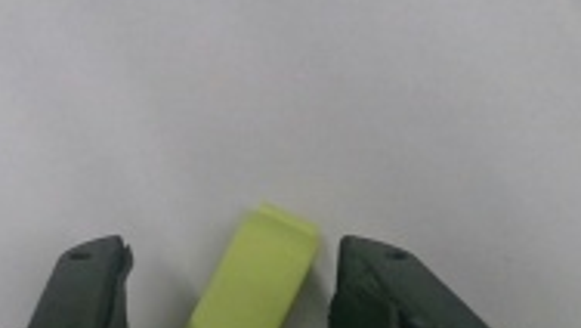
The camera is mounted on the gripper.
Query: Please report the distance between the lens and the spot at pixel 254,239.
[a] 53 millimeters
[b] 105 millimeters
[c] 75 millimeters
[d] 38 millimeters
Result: b
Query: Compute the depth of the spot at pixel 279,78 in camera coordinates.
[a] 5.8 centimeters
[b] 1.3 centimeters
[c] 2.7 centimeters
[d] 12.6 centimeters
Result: d
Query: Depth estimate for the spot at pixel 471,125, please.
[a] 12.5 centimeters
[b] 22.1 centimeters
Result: a
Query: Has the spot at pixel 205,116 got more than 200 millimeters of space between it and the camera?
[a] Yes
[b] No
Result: b
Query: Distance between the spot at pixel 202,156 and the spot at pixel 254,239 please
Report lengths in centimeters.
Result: 2.2 centimeters.
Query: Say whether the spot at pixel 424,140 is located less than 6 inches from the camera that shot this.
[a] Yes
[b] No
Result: a
